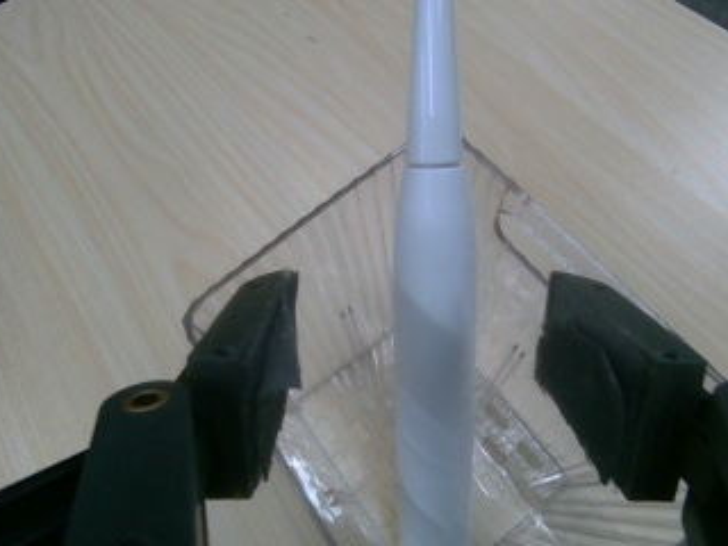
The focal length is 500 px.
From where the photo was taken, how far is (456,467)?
14.2cm

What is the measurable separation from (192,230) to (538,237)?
0.20 m

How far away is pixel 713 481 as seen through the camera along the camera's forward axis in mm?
65

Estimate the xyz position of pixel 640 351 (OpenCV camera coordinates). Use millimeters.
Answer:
(41, 12, 72)

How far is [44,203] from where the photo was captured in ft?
0.93

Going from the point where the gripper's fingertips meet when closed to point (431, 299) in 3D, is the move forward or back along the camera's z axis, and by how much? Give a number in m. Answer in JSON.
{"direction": "forward", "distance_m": 0.020}

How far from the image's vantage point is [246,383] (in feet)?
0.23

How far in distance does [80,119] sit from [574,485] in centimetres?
33.8

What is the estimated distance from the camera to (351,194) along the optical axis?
140mm

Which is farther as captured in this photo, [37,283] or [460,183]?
[37,283]

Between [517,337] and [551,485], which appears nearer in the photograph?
[517,337]

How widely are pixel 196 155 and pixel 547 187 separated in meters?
0.20

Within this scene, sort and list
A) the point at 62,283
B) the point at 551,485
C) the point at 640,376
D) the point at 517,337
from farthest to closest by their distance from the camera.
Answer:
1. the point at 62,283
2. the point at 551,485
3. the point at 517,337
4. the point at 640,376

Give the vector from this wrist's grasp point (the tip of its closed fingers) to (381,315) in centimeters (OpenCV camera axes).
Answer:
(-0.4, 1.1, 9.5)

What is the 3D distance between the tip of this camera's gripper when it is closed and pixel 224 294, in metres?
0.05

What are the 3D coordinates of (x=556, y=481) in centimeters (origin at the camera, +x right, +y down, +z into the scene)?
(7.9, 8.5, 20.0)

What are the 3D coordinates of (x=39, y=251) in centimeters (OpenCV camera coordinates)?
(-17.6, -1.2, 27.1)

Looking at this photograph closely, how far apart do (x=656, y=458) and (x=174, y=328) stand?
0.722 ft

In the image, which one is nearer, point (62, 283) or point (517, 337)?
point (517, 337)

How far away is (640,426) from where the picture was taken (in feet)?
0.23

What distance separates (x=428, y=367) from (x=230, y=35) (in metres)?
0.29

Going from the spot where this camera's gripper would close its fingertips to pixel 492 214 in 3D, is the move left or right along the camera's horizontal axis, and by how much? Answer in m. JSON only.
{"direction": "right", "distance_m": 0.025}

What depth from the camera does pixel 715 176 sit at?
0.26m

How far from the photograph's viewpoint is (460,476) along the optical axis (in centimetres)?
14.4

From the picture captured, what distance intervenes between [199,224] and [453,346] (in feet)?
0.60

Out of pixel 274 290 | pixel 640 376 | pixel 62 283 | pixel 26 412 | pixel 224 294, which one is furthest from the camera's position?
pixel 62 283

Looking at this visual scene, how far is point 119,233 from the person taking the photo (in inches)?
10.66
